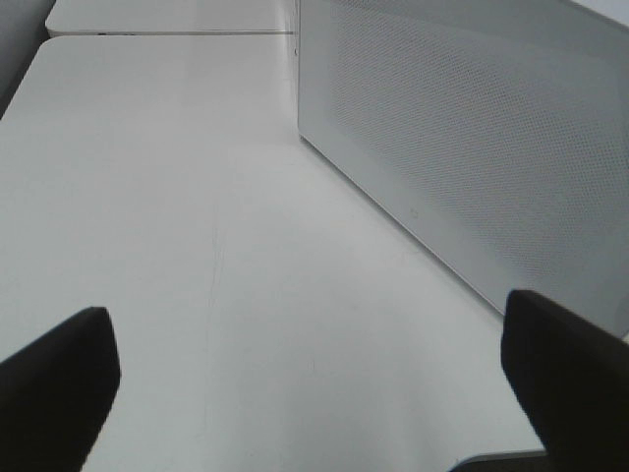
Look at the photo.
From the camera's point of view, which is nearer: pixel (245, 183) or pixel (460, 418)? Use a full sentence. Pixel (245, 183) and pixel (460, 418) differ in depth, and the closer of them is pixel (460, 418).
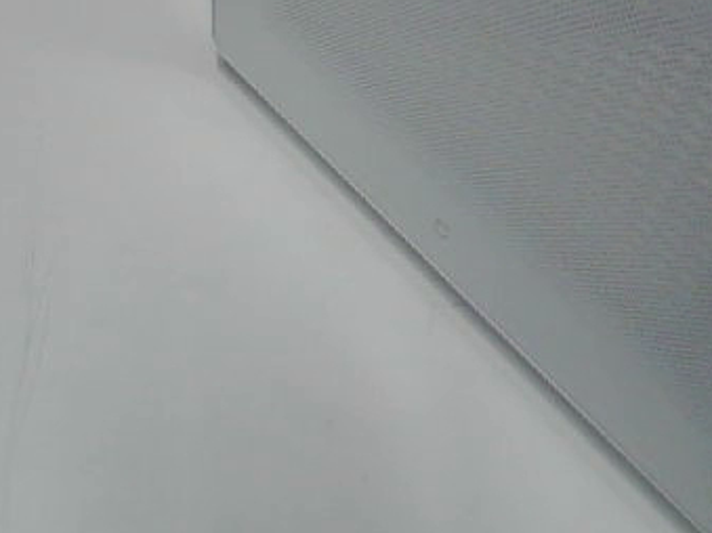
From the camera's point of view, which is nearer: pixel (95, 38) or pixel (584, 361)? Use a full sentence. Pixel (95, 38) and pixel (584, 361) differ in depth, and the closer of them is pixel (584, 361).
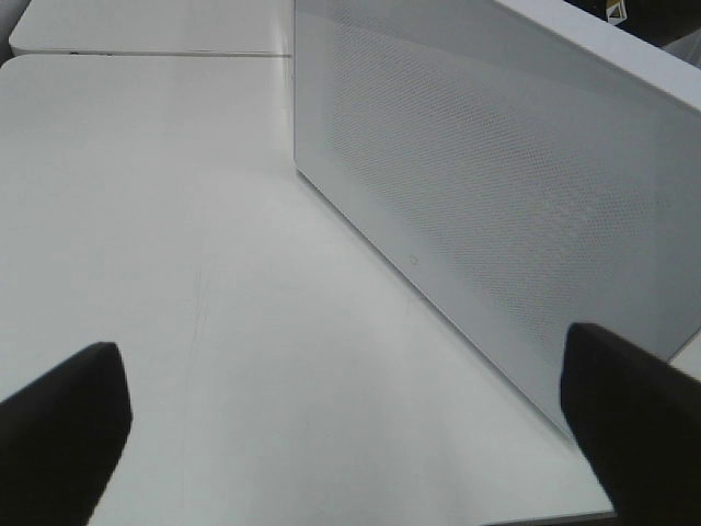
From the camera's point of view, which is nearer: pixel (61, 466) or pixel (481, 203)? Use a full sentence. Pixel (61, 466) and pixel (481, 203) differ in depth, and the closer of them is pixel (61, 466).
